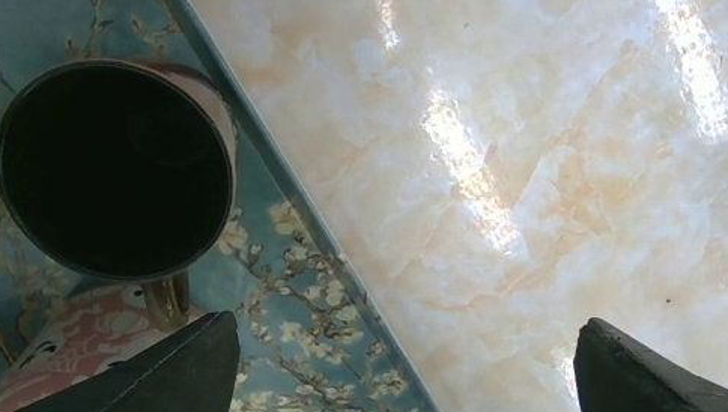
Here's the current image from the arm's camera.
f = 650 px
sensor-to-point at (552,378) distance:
34 cm
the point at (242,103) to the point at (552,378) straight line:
21 cm
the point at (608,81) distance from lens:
28 cm
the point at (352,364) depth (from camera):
32 cm
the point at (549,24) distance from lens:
27 cm
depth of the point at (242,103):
27 cm
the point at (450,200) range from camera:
30 cm
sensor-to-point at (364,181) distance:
29 cm
